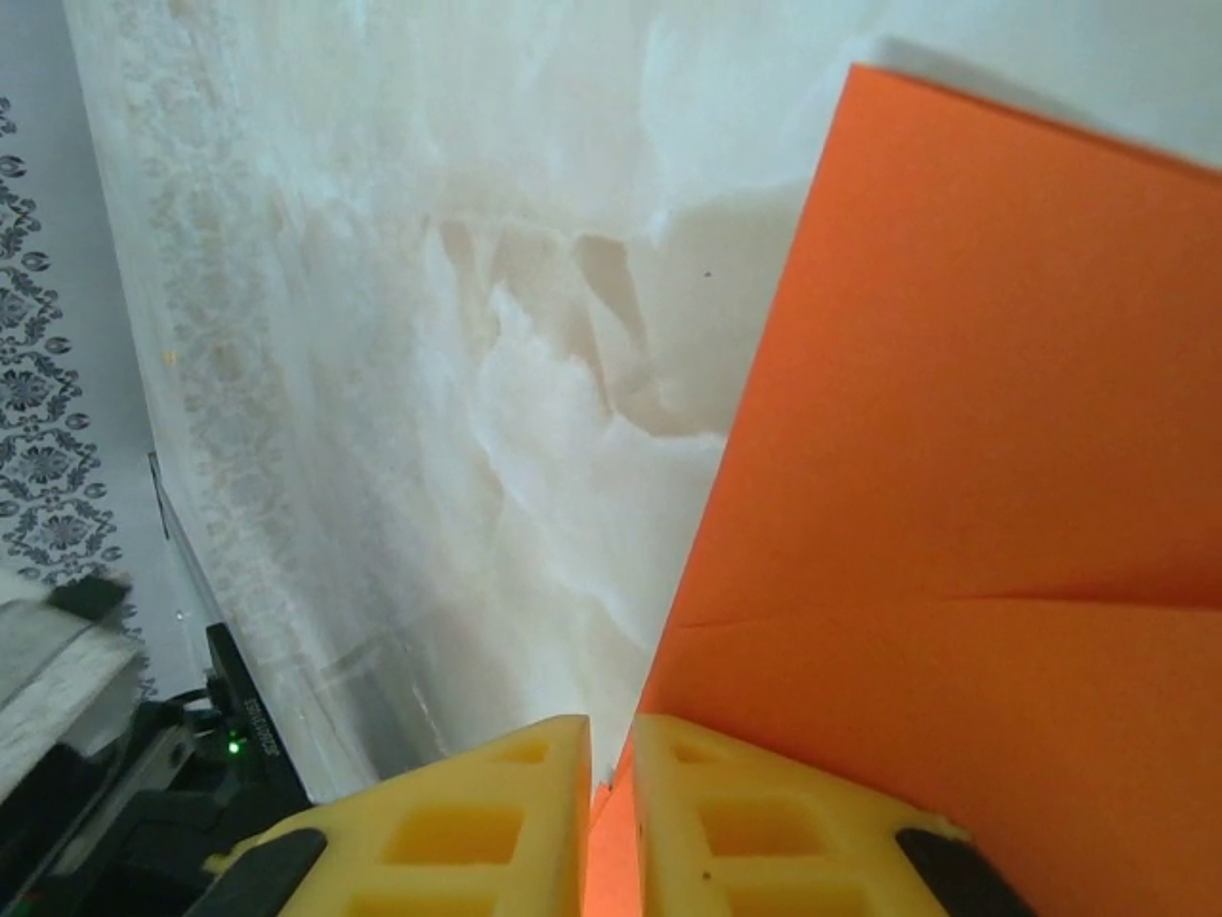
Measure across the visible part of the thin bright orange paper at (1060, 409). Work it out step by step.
Real size ≈ 5.3 cm
Edge pixels: (929, 807), (1146, 154)
Size in pixels = sqrt((1146 - 929)^2 + (807 - 154)^2) = 688 px
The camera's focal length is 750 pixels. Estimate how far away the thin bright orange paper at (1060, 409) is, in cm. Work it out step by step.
Distance from the camera = focal length * real size / size in pixels = 750 * 5.3 / 688 = 5.8 cm
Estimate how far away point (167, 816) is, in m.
0.16
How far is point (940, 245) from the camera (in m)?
0.05
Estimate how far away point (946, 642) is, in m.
0.06
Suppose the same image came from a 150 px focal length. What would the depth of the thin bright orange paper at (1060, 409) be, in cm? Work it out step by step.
Distance from the camera = focal length * real size / size in pixels = 150 * 5.3 / 688 = 1.2 cm
